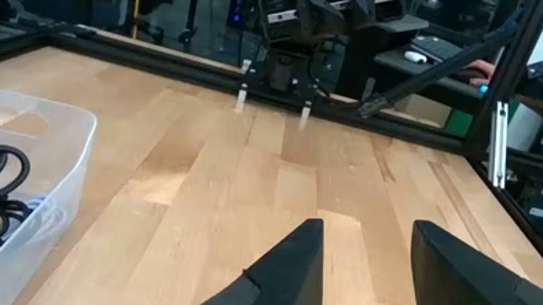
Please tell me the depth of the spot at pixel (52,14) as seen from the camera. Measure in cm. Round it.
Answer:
The spot at pixel (52,14) has a depth from the camera of 320 cm.
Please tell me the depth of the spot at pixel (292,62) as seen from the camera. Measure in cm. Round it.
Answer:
The spot at pixel (292,62) has a depth from the camera of 76 cm.
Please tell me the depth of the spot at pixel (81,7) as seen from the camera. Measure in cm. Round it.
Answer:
The spot at pixel (81,7) has a depth from the camera of 262 cm.
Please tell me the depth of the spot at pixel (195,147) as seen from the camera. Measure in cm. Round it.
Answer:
The spot at pixel (195,147) has a depth from the camera of 56 cm.
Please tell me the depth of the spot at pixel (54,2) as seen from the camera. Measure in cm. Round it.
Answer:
The spot at pixel (54,2) has a depth from the camera of 305 cm.
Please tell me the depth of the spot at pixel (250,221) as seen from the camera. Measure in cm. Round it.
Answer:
The spot at pixel (250,221) has a depth from the camera of 44 cm.
